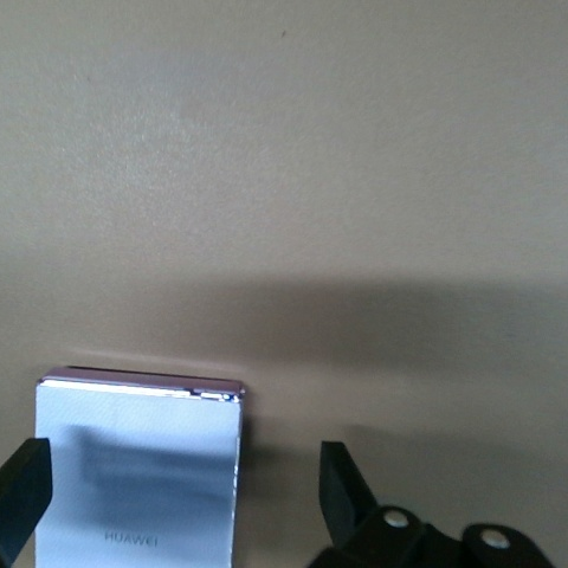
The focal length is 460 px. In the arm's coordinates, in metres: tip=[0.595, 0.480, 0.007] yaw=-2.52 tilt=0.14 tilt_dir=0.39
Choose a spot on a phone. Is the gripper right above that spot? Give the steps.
Phone: at (141, 468)
Where the gripper would land: (190, 452)
Gap right in the image ~ -0.017 m
Gap up in the image ~ -0.005 m
Image right, in the arm's axes = (cos(yaw), sin(yaw)) = (cos(-2.52), sin(-2.52)) = (-0.813, -0.582)
Image up, in the arm's axes = (-sin(yaw), cos(yaw)) = (0.582, -0.813)
Move = gap right * image right + gap up * image up = -0.017 * (-0.813, -0.582) + (-0.005) * (0.582, -0.813) = (0.011, 0.014) m
Target = tip + move = (0.595, 0.480) + (0.011, 0.014) = (0.606, 0.494) m
Distance to move = sqrt(0.011**2 + 0.014**2) = 0.018 m
Lined up (within 0.02 m)? 0.018 < 0.02, so yes
